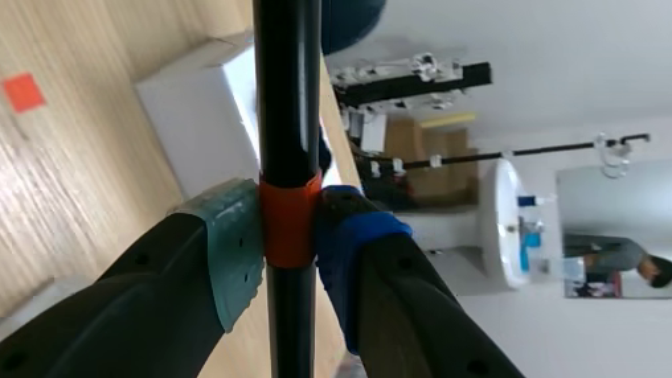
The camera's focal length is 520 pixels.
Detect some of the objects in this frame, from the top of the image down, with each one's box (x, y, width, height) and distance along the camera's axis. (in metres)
1. white box: [136, 33, 123, 165]; 0.345 m
2. black metal rail: [333, 62, 160, 46]; 1.812 m
3. cardboard box: [384, 118, 95, 90]; 2.503 m
4. white sink: [397, 159, 132, 130]; 2.213 m

